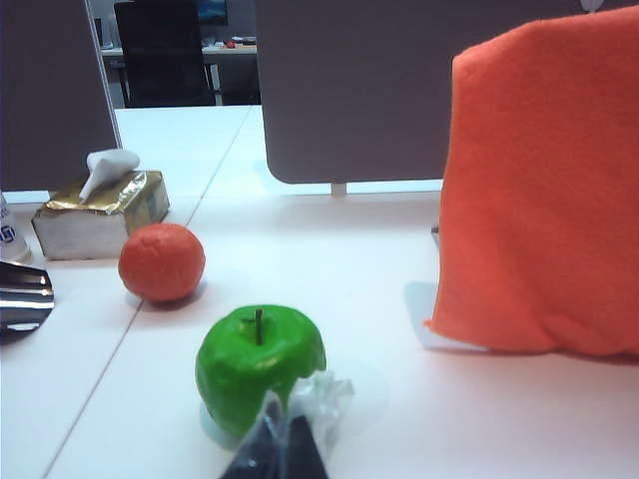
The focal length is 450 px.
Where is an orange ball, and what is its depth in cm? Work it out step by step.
Location: (161, 266)
Opposite edges: (161, 224), (161, 301)
Span in pixels = 301 − 224 = 77 px
Actual span ≈ 6.9 cm
Distance = focal length × actual span ÷ span in pixels = 450 × 6.9 ÷ 77 = 40.3 cm
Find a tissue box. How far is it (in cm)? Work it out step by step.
Location: (92, 230)
Opposite edges: (34, 227), (168, 207)
Span in pixels = √((168 − 34)² + (227 − 207)²) = 135 px
Actual span ≈ 15.7 cm
Distance = focal length × actual span ÷ span in pixels = 450 × 15.7 ÷ 135 = 52.3 cm
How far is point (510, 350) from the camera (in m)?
0.355
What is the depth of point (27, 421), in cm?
30.2
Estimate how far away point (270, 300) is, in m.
0.425
